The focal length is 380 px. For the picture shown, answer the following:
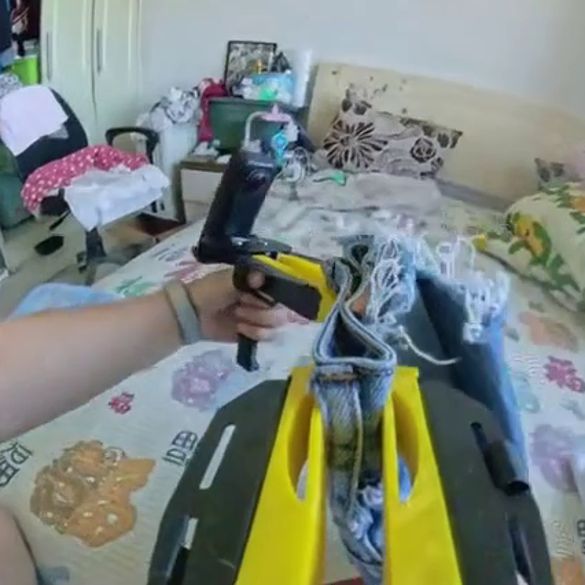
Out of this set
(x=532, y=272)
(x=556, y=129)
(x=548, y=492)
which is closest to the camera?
(x=548, y=492)

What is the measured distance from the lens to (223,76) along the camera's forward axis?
2737 millimetres

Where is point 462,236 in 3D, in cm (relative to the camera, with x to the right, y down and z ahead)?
(77.2, -28.1, 168.3)

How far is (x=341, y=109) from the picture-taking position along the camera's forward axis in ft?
7.525

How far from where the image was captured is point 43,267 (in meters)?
2.386

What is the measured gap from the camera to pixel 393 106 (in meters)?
2.308

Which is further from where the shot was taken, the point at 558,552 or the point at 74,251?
the point at 74,251

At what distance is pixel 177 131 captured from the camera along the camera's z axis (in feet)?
8.125

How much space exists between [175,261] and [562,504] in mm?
1314

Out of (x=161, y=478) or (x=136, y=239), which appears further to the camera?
(x=136, y=239)

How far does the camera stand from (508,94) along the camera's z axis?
2.017 meters

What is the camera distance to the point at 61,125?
6.375 feet

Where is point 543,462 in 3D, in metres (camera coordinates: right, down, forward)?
(0.512, 0.331, 0.624)

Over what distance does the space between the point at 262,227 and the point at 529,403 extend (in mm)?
1206

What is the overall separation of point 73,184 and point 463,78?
2.266 meters

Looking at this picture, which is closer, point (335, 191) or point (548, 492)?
point (548, 492)

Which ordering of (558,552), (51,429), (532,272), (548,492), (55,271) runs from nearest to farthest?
1. (558,552)
2. (548,492)
3. (51,429)
4. (532,272)
5. (55,271)

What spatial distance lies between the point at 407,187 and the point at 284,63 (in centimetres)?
129.1

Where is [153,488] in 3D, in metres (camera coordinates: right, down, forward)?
(-0.250, 0.319, 0.585)

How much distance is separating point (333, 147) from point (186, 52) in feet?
5.245

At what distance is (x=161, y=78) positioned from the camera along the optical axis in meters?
2.937

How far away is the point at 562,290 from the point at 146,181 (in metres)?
1.981

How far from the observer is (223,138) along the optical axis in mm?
2528
